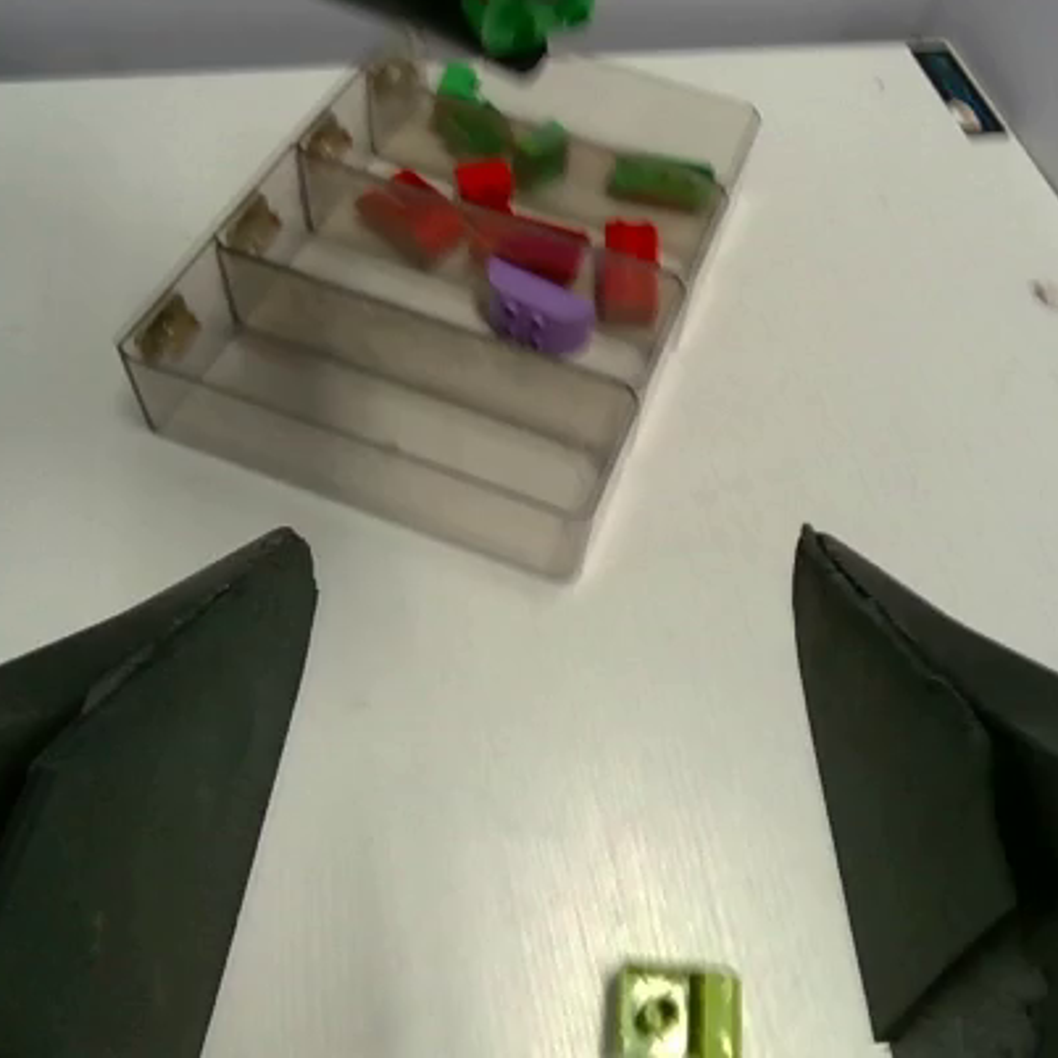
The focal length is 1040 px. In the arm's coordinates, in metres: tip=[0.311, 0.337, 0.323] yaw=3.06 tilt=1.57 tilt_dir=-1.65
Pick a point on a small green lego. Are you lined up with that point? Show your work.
Small green lego: at (680, 1011)
Spot straight below the gripper: (460, 987)
Offset right in the picture ≈ 0.079 m
Offset up in the picture ≈ -0.009 m
Picture right, in the arm's axes = (cos(yaw), sin(yaw)) = (cos(3.06), sin(3.06)) = (-0.997, 0.082)
Picture up, in the arm's axes = (-sin(yaw), cos(yaw)) = (-0.082, -0.997)
Move = offset right · picture right + offset up · picture up = 0.079 · (-0.997, 0.082) + (-0.009) · (-0.082, -0.997) = (-0.078, 0.015) m
New position = tip + move = (0.311, 0.337) + (-0.078, 0.015) = (0.233, 0.352) m
Length of the move = √((-0.078)² + 0.015²) = 0.079 m
Lined up (within 0.02 m)? 0.079 ≥ 0.02, so no
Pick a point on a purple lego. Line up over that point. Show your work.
Purple lego: at (538, 314)
Spot straight below the gripper: (460, 987)
Offset right in the picture ≈ 0.011 m
Offset up in the picture ≈ 0.312 m
Picture right, in the arm's axes = (cos(yaw), sin(yaw)) = (cos(3.06), sin(3.06)) = (-0.997, 0.082)
Picture up, in the arm's axes = (-sin(yaw), cos(yaw)) = (-0.082, -0.997)
Move = offset right · picture right + offset up · picture up = 0.011 · (-0.997, 0.082) + 0.312 · (-0.082, -0.997) = (-0.037, -0.310) m
New position = tip + move = (0.311, 0.337) + (-0.037, -0.310) = (0.274, 0.027) m
Length of the move = √((-0.037)² + (-0.310)²) = 0.312 m
Already lined up (within 0.02 m)? 0.312 ≥ 0.02, so no
